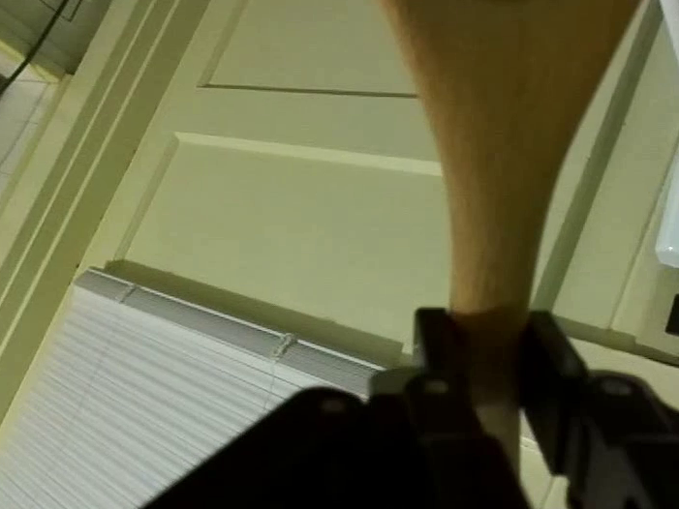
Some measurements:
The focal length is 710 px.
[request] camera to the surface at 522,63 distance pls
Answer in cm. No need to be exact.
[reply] 13 centimeters
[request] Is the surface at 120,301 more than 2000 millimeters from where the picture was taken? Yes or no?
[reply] No
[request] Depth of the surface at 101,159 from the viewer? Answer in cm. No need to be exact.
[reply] 133 centimeters
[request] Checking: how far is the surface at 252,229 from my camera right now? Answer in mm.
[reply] 1108 millimeters
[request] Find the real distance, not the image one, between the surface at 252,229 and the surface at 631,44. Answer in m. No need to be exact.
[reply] 0.62 meters
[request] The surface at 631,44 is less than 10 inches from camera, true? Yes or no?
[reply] No
